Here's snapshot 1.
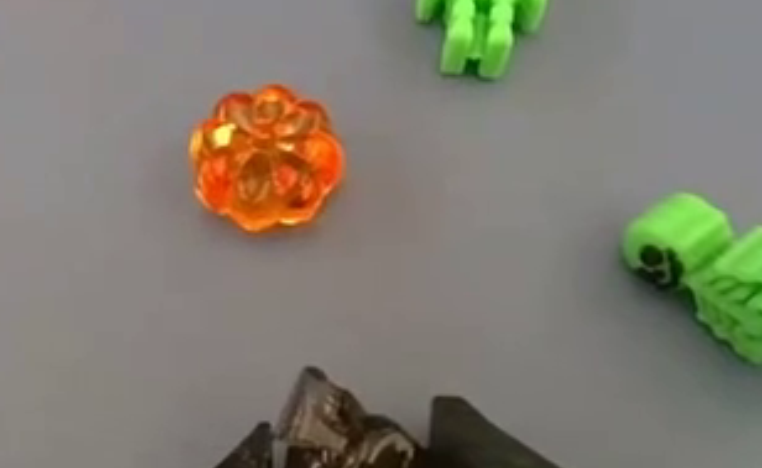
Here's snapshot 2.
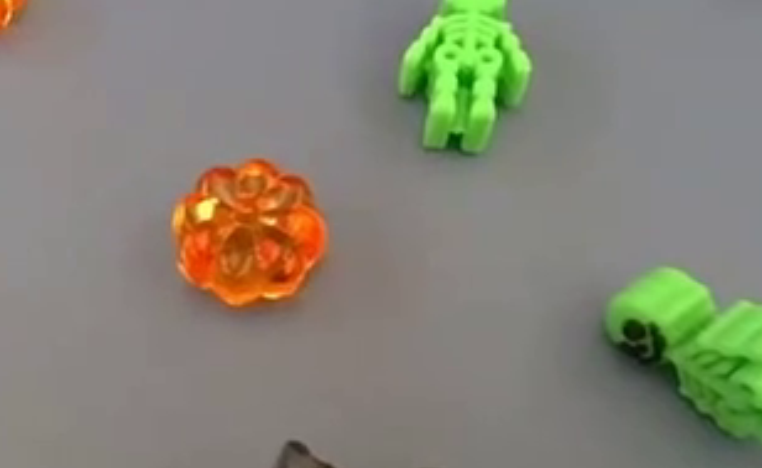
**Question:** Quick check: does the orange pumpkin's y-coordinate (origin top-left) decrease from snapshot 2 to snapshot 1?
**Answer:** Yes

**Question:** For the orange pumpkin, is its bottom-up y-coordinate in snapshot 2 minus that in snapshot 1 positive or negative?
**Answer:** Negative

